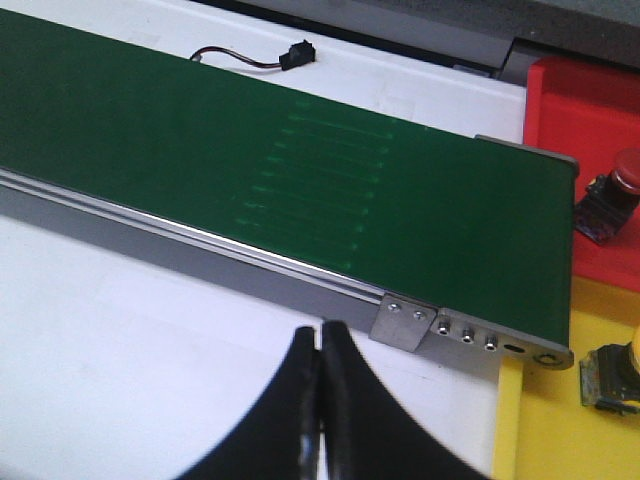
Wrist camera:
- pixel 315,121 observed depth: 37.5 cm.
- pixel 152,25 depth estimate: 54.2 cm.
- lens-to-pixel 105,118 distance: 36.4 cm.
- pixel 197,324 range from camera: 35.3 cm.
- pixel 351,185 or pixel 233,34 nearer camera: Pixel 351,185.
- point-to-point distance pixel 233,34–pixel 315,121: 22.9 cm.
